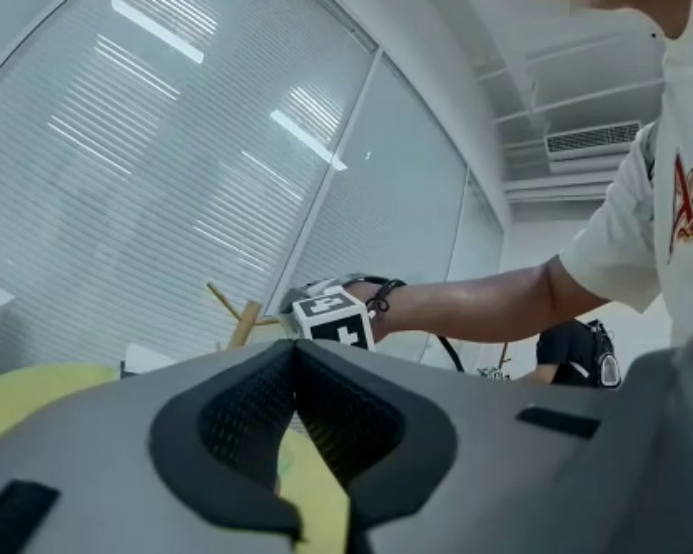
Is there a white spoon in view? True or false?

False.

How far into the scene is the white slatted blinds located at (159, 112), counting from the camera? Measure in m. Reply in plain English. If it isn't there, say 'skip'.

Approximately 0.468 metres.

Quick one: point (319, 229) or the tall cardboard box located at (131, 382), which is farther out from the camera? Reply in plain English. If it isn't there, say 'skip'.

skip

